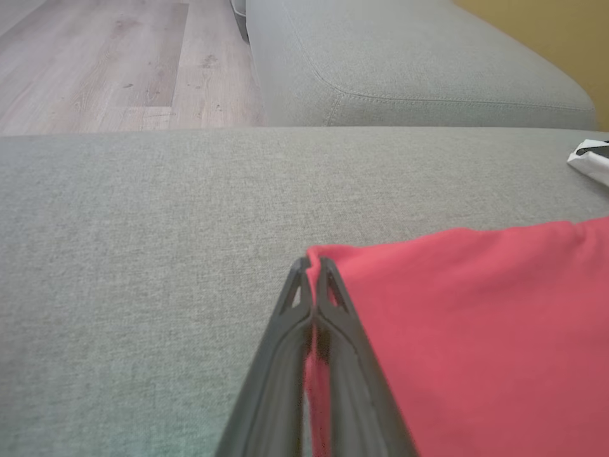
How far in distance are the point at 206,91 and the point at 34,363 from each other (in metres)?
1.12

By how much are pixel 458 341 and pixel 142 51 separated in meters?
1.51

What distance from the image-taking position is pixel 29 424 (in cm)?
10.1

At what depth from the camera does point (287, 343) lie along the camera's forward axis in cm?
7.0

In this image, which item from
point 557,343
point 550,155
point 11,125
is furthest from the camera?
point 11,125

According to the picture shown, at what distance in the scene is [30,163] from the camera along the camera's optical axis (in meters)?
0.21

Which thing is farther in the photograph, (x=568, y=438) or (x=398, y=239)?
(x=398, y=239)

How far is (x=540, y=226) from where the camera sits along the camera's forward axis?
180 millimetres

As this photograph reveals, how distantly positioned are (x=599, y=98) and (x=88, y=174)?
0.84m

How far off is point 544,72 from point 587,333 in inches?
23.57

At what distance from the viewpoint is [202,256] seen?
0.513 feet

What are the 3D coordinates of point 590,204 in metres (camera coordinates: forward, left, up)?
(0.219, -0.212, 0.018)

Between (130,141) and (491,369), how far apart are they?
271 mm

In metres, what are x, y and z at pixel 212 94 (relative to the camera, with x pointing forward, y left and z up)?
(1.066, 0.307, 0.448)

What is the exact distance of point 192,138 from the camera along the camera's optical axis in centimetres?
24.5

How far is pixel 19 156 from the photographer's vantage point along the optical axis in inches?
8.38

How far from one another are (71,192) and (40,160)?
53 millimetres

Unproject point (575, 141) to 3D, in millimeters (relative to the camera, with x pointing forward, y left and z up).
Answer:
(308, -279, 90)

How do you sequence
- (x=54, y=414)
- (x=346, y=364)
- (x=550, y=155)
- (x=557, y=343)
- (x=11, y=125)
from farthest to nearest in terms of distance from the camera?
(x=11, y=125), (x=550, y=155), (x=557, y=343), (x=54, y=414), (x=346, y=364)

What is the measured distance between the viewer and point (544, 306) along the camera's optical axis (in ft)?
0.48

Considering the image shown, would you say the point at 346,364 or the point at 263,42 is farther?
the point at 263,42

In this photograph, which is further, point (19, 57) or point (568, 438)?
point (19, 57)

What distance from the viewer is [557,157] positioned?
27.4cm
